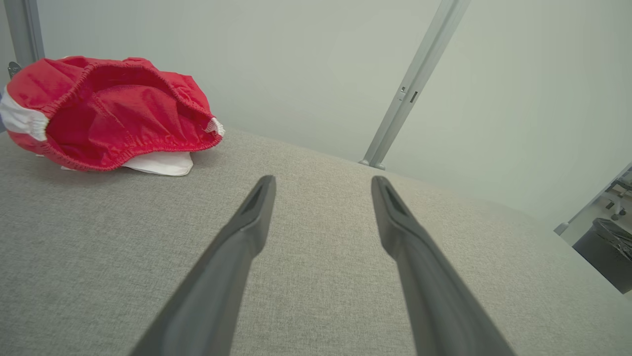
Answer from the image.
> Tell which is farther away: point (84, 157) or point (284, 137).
Point (284, 137).
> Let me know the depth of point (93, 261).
Approx. 18.4 centimeters.
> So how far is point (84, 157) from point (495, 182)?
Approx. 113.9 centimeters.
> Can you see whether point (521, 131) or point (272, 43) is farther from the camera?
Point (521, 131).
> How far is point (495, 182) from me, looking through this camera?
Approx. 90.7 centimeters.
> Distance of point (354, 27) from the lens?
Approx. 61.9 centimeters.
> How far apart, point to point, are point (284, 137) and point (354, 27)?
Approx. 36.3 centimeters.
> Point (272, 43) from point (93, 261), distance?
Approx. 60.4 centimeters.
